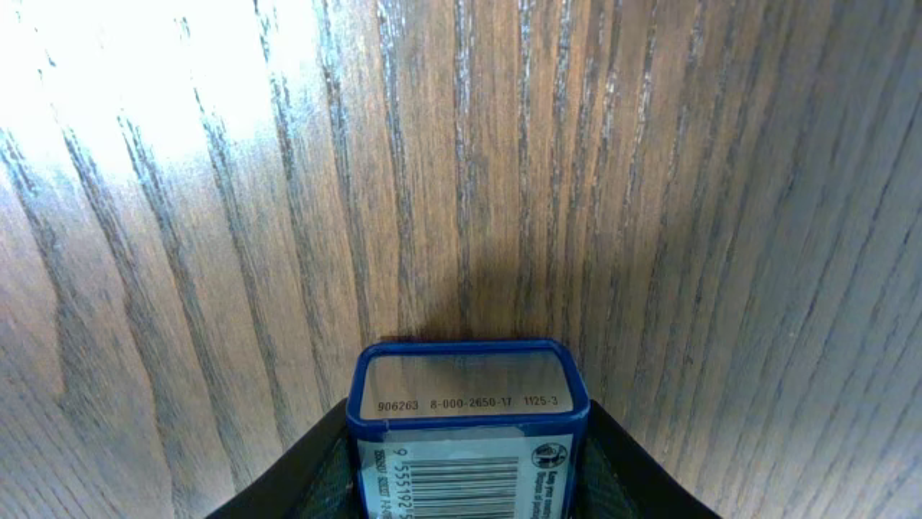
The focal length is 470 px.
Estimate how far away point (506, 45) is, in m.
0.069
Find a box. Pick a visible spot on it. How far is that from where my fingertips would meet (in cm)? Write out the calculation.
Where the fingertips would meet: pixel (460, 426), depth ≈ 9.5 cm
Box: pixel (468, 410), depth ≈ 7.5 cm
Ahead = object depth - fingertip depth = 7.5 - 9.5 = -2.0 cm
Right of the fingertips ≈ 0.2 cm
Down from the fingertips ≈ -1.0 cm
Total distance = sqrt(ahead^2 + right^2 + down^2) = sqrt((-2.0)^2 + 0.2^2 + (-1.0)^2) = 2.2 cm
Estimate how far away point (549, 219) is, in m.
0.082
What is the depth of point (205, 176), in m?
0.077
